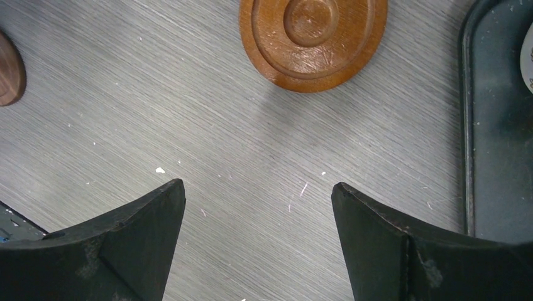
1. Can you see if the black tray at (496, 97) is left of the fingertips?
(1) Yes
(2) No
2
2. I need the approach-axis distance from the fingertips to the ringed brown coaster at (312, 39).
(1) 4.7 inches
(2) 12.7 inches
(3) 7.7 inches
1
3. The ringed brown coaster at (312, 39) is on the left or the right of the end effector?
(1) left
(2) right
2
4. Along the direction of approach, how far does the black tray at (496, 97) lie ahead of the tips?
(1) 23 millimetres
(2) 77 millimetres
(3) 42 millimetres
2
